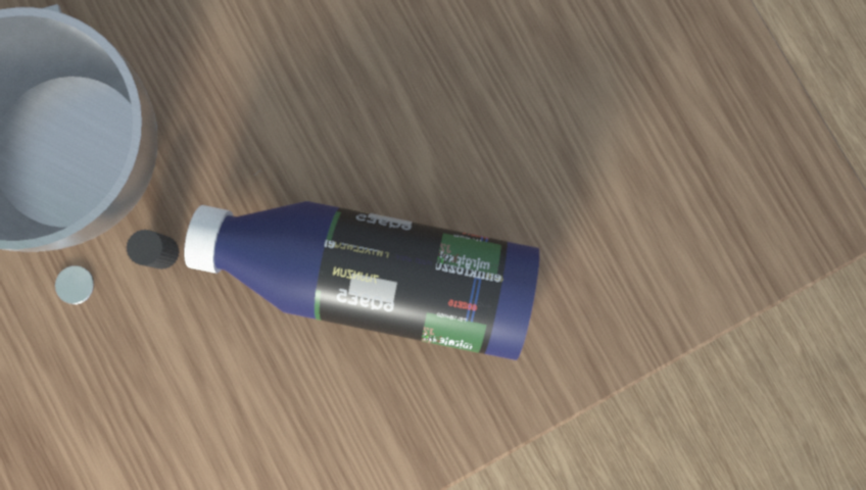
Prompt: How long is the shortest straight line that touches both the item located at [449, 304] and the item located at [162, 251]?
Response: Around 15 millimeters

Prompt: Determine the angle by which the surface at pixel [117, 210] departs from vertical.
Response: Around 5°

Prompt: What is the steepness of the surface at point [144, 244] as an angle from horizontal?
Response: Around 0°

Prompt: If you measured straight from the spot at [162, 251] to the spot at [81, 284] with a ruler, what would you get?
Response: Around 55 millimeters

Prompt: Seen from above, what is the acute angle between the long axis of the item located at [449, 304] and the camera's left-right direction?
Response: Around 12°

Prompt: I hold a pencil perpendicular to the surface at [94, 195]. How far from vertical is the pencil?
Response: Around 0°

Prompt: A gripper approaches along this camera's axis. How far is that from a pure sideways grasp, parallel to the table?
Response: Around 84°

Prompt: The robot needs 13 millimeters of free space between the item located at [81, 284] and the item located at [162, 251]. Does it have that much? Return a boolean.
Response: True

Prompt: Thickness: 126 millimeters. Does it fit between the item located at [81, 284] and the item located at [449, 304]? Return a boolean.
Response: False

